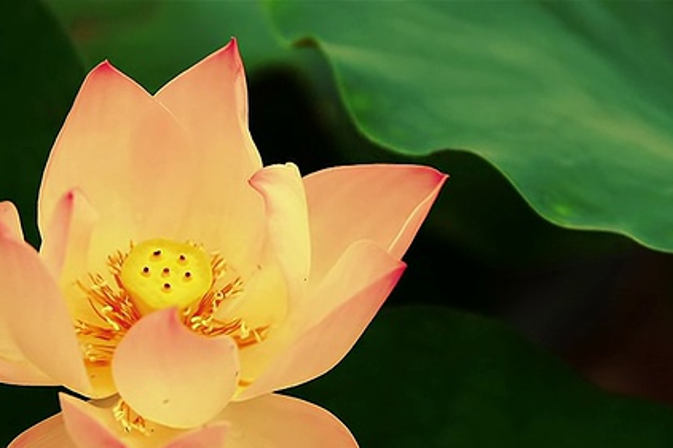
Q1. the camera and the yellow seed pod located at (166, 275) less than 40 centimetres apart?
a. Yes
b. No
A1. b.

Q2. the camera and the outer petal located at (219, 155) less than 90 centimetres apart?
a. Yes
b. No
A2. a.

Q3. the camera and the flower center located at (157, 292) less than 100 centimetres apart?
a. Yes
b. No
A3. a.

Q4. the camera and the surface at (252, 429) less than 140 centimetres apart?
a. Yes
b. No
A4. a.

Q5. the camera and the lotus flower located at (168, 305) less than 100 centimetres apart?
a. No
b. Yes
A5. b.

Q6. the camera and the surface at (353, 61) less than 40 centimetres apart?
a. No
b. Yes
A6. a.

